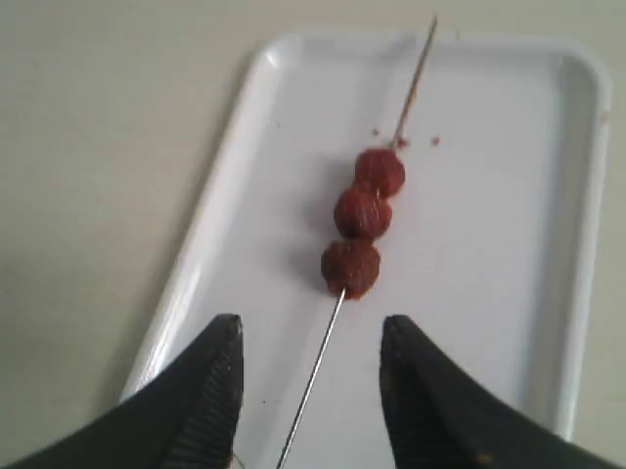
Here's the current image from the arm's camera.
Give the depth of the spot at pixel (592, 406) relative to the camera.
A: 7.9 cm
B: 12.4 cm
C: 19.6 cm
D: 5.0 cm

C

How far is the spot at pixel (478, 416) from where the picture was taken?
A: 3.5 cm
B: 7.5 cm

B

Which of these is closer to the viewer: the spot at pixel (123, 418) or the spot at pixel (428, 195)?
A: the spot at pixel (428, 195)
B: the spot at pixel (123, 418)

B

